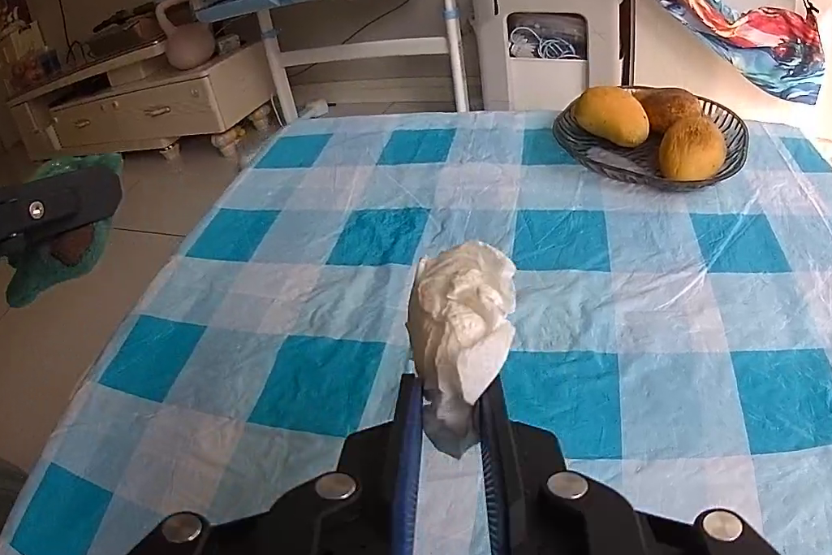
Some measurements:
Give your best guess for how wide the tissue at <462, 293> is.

1.0 inches

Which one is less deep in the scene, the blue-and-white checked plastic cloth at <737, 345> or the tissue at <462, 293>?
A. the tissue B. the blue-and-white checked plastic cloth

A

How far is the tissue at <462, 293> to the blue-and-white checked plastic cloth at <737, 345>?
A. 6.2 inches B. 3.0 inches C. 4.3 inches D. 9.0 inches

A

